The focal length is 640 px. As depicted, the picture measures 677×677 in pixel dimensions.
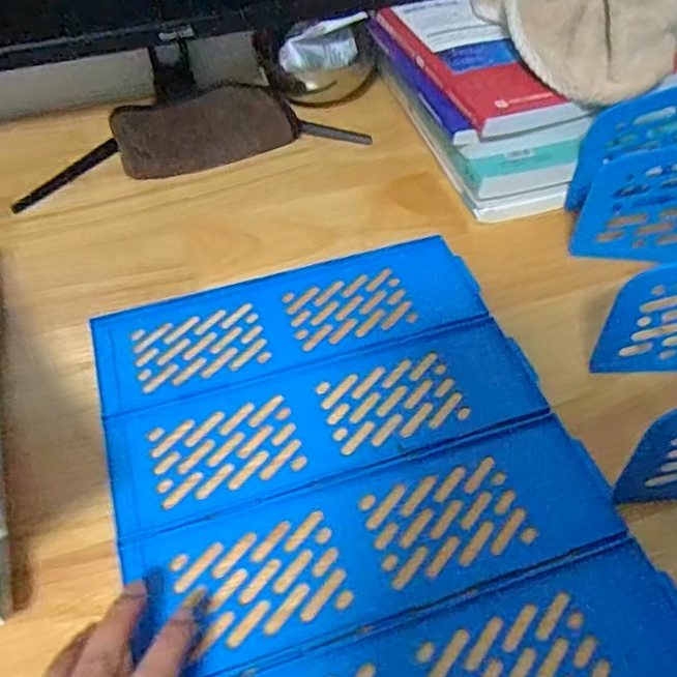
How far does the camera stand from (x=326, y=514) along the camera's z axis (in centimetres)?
34.2

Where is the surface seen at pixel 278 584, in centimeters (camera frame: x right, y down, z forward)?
(-3.0, 12.4, 32.1)

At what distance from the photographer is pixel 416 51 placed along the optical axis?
0.48 meters

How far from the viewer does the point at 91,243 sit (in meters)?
0.47

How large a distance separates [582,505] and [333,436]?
0.14 meters

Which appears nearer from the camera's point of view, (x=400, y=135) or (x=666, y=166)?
(x=666, y=166)

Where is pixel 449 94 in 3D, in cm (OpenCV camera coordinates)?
(7.9, -17.3, 45.3)

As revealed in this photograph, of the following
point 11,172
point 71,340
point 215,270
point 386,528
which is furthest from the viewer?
point 11,172

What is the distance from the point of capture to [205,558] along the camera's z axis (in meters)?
0.33

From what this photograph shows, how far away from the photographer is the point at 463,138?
442 mm

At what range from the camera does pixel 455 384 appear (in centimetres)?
39.2

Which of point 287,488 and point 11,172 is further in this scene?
point 11,172

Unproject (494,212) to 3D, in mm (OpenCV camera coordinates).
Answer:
(115, -93, 471)

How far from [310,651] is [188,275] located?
0.854 feet

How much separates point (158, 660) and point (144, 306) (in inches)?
9.35

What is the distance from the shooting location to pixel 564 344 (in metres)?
0.41

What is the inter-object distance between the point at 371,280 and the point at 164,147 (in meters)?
0.21

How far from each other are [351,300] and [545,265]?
5.62 inches

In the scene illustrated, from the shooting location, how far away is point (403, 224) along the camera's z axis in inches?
18.92

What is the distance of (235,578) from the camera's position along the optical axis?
322mm

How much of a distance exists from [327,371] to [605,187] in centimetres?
22.5

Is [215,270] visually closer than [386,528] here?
No

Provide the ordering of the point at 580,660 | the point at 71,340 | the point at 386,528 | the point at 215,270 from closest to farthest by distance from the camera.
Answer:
the point at 580,660
the point at 386,528
the point at 71,340
the point at 215,270
